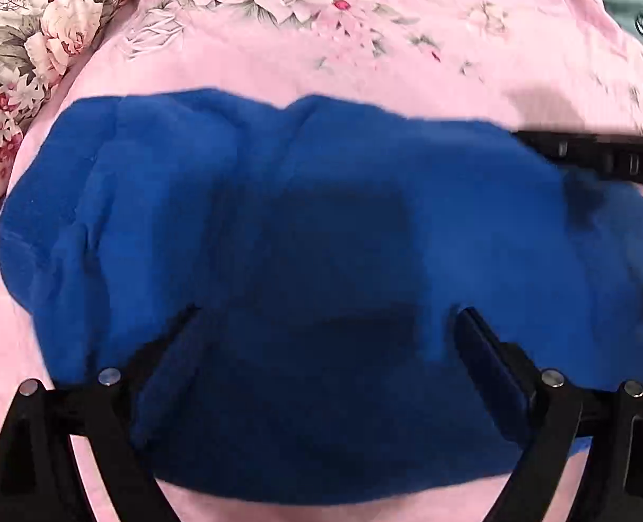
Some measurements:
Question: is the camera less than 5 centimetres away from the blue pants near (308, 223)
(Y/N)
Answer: N.

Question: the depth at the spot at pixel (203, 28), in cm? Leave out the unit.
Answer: 19.0

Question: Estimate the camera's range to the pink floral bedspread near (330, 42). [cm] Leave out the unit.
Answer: 19.6

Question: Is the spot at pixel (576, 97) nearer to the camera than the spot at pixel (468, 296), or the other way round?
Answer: spot at pixel (468, 296)

